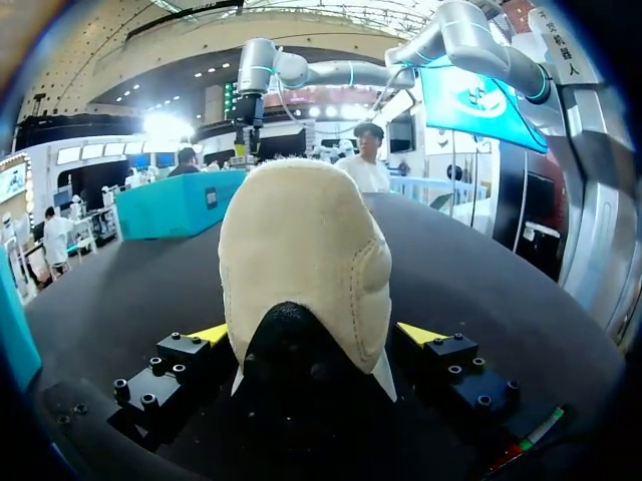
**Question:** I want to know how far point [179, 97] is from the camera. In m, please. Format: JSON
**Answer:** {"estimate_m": 4.14}

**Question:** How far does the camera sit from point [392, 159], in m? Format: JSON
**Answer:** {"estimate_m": 5.33}

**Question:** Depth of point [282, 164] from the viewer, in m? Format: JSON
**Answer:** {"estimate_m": 0.06}

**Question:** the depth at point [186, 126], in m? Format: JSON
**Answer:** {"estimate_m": 5.11}

